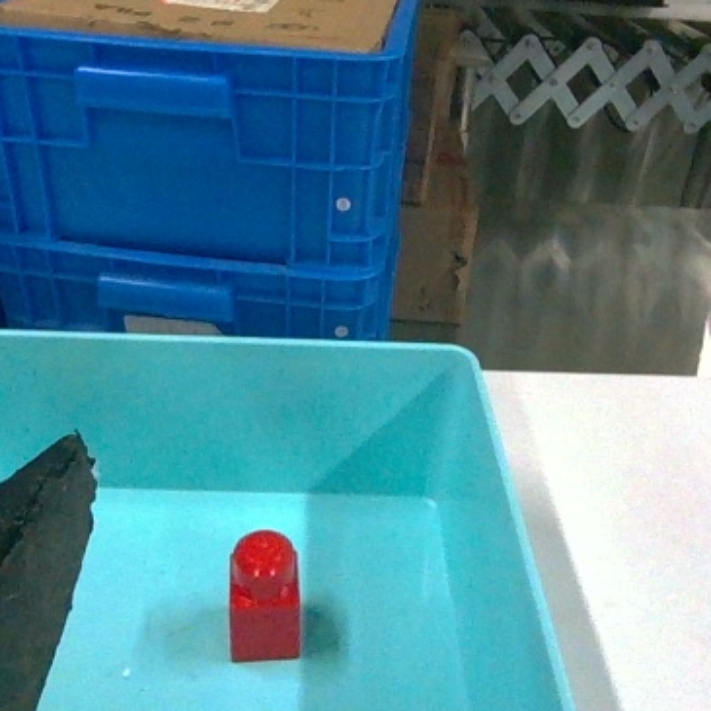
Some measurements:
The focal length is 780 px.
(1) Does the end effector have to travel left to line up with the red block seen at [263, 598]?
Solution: yes
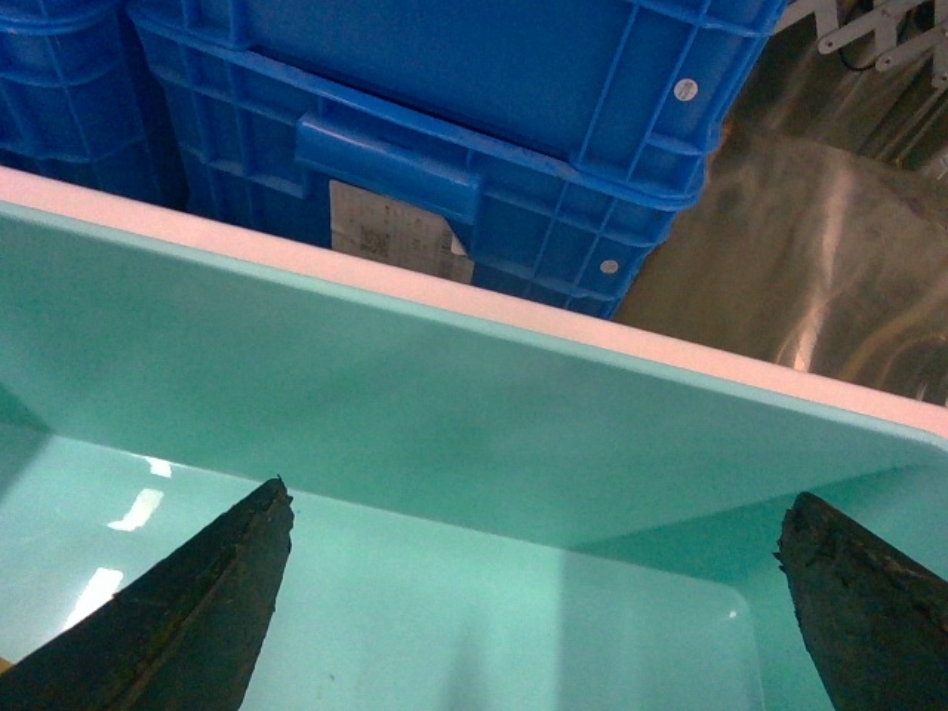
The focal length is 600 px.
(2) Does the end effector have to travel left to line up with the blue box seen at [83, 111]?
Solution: yes
